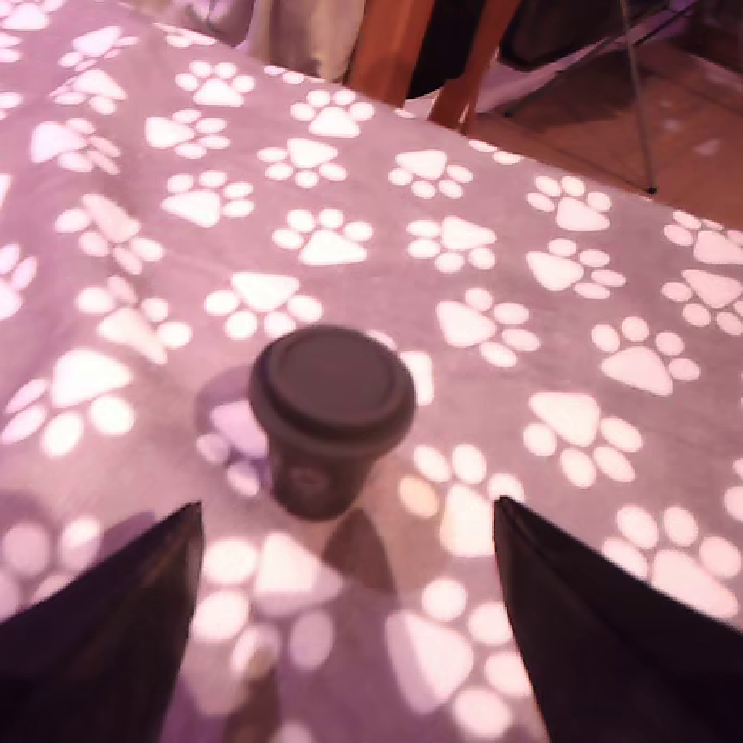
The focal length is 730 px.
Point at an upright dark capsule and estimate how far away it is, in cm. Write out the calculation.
Location: (332, 418)
Edges: (254, 364), (378, 460)
Span in pixels = √((378 − 254)² + (460 − 364)²) = 157 px
Physical span ≈ 3.3 cm
Distance from the camera = focal length × physical span ÷ span in pixels = 730 × 3.3 ÷ 157 = 15.3 cm
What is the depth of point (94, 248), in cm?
21.8
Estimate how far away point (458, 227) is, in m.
0.260
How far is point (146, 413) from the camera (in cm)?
18.2
